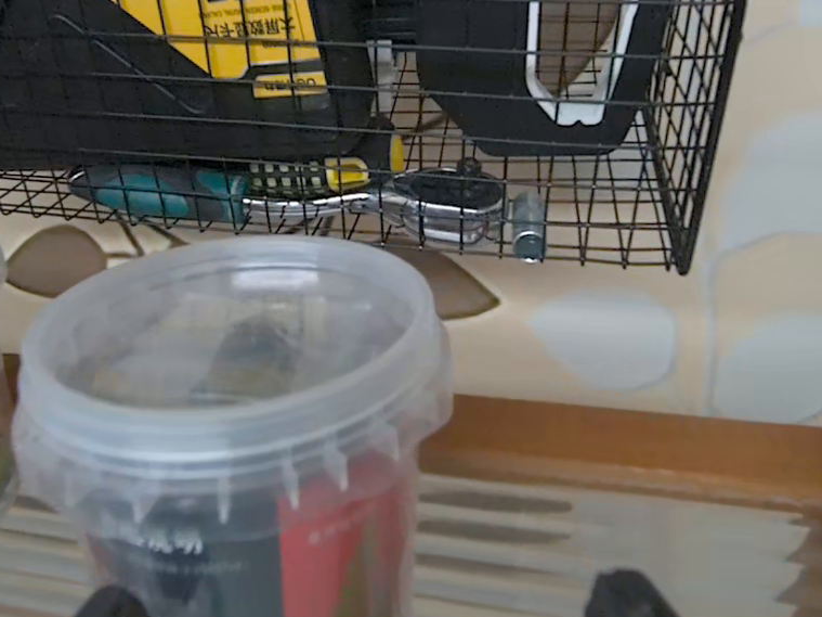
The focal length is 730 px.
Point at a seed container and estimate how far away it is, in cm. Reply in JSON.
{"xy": [233, 499], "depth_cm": 9.6}
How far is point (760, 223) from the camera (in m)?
0.376
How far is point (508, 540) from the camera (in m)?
0.159
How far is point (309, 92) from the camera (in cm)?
21.6
